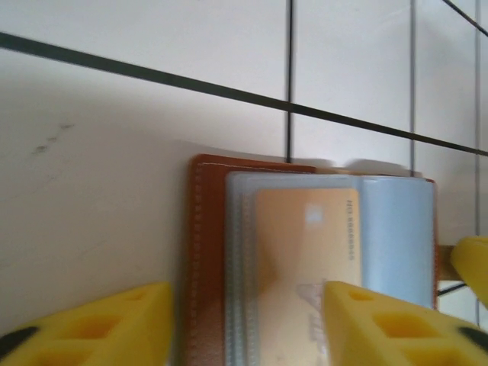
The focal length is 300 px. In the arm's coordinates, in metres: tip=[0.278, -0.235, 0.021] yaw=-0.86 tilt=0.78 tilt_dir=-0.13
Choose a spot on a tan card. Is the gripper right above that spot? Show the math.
Tan card: pixel (306, 252)
Going straight down, the gripper lands at: (240, 291)
Error right in the image: about 0.026 m
Error up in the image: about 0.010 m
Image right, in the arm's axes = (cos(yaw), sin(yaw)) = (cos(-0.86), sin(-0.86)) = (0.652, -0.758)
Image up, in the arm's axes = (-sin(yaw), cos(yaw)) = (0.758, 0.652)
Move = error right * image right + error up * image up = 0.026 * (0.652, -0.758) + 0.010 * (0.758, 0.652) = (0.025, -0.013) m
New position = tip + move = (0.278, -0.235) + (0.025, -0.013) = (0.303, -0.248) m
Length of the move = sqrt(0.025^2 + (-0.013)^2) = 0.028 m
Lined up (within 0.02 m)? 0.028 >= 0.02, so no
